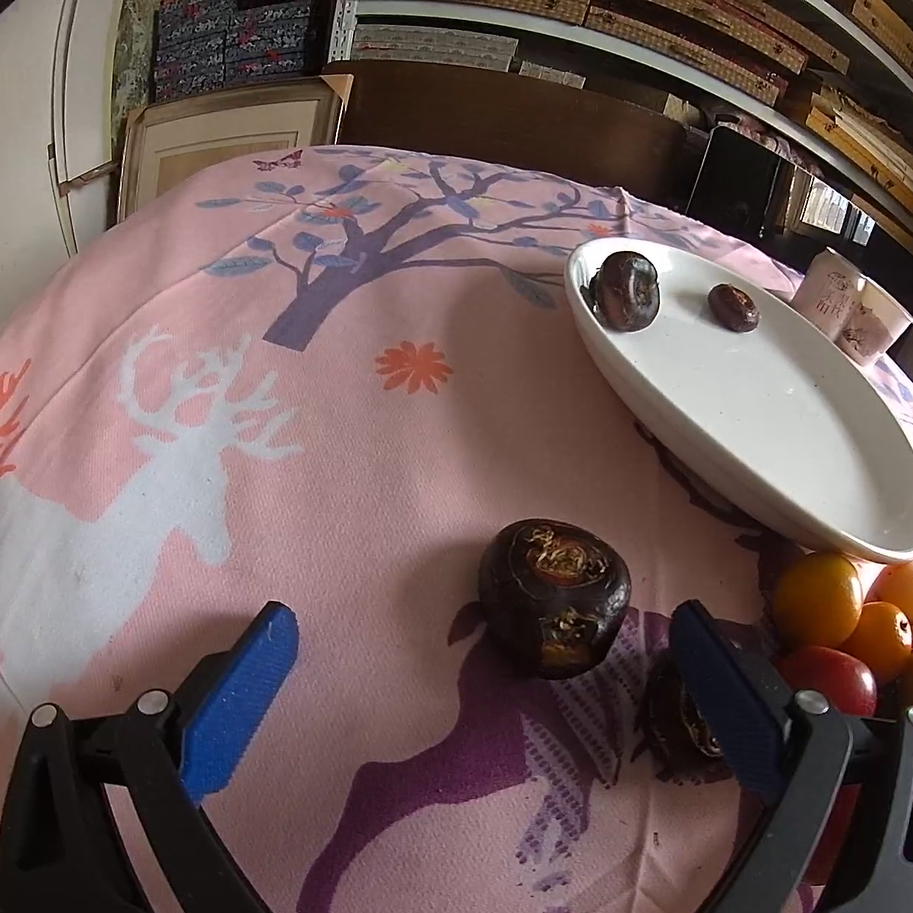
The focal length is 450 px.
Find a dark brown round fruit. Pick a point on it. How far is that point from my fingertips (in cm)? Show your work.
Where the fingertips would meet: at (482, 600), depth: about 13.1 cm
Dark brown round fruit: at (555, 591), depth: about 11.0 cm
Ahead = object depth - fingertip depth = 11.0 - 13.1 = -2.1 cm
Right of the fingertips: about 1.8 cm
Down from the fingertips: about -0.8 cm
Total distance = sqrt(ahead^2 + right^2 + down^2) = sqrt((-2.1)^2 + 1.8^2 + (-0.8)^2) = 2.9 cm
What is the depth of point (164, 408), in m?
0.141
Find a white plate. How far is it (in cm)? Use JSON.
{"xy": [772, 415], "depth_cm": 21.6}
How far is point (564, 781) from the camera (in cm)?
9.8
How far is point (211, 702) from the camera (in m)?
0.066
